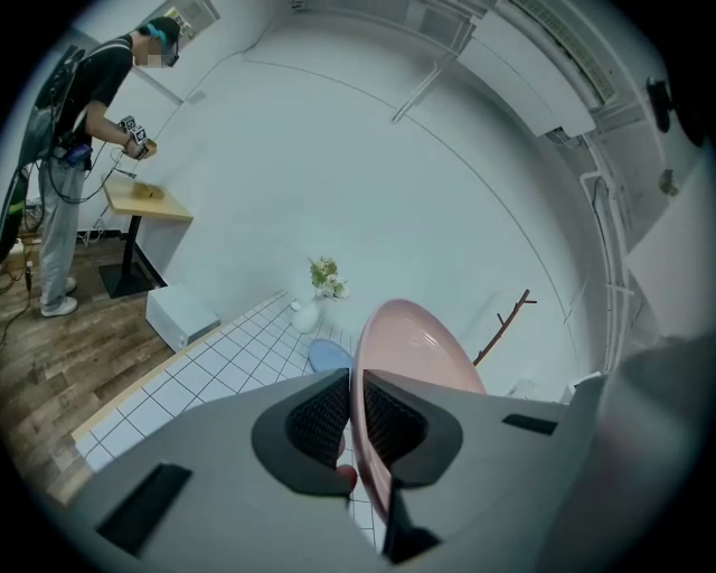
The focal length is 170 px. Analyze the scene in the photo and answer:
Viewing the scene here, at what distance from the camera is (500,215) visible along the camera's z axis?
2.992 ft

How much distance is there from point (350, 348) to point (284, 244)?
69.8 cm

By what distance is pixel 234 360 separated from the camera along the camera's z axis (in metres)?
0.37

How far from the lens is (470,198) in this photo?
894mm

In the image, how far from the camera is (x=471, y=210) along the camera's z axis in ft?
2.98

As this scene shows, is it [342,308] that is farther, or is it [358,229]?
[342,308]

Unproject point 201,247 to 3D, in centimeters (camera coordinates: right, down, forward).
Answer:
(-105.4, -26.2, 91.7)

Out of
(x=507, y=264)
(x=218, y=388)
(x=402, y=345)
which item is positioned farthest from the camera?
(x=507, y=264)

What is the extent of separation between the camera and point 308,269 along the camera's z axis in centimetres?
95.8

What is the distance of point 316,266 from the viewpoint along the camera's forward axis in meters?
0.64

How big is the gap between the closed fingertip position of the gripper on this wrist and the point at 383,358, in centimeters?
3.7

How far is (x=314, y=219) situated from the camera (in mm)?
910

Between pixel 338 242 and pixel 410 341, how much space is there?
2.752ft

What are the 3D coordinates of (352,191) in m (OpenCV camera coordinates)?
(-0.006, -0.534, 0.885)

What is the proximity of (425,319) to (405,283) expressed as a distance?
0.82m

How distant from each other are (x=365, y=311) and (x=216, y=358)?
0.79 metres

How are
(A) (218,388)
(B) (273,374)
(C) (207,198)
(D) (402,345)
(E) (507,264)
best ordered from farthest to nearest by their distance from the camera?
1. (E) (507,264)
2. (C) (207,198)
3. (B) (273,374)
4. (A) (218,388)
5. (D) (402,345)

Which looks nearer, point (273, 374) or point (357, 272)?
point (273, 374)

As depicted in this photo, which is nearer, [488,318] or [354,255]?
[354,255]

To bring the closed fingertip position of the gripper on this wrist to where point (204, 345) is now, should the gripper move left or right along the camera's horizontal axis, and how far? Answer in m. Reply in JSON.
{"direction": "left", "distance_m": 0.390}

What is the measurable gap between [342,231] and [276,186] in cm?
49.0

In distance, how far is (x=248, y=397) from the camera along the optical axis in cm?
6.3

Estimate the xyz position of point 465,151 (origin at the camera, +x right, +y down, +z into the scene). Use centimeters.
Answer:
(75.9, -91.0, 83.3)

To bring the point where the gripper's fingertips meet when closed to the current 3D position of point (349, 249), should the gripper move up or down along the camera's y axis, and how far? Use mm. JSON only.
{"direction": "up", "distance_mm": 262}

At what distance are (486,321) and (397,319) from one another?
4.285ft

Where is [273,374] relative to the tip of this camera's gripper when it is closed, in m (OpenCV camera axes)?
(-0.238, 0.201, 0.312)

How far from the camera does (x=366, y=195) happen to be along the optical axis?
2.916 ft
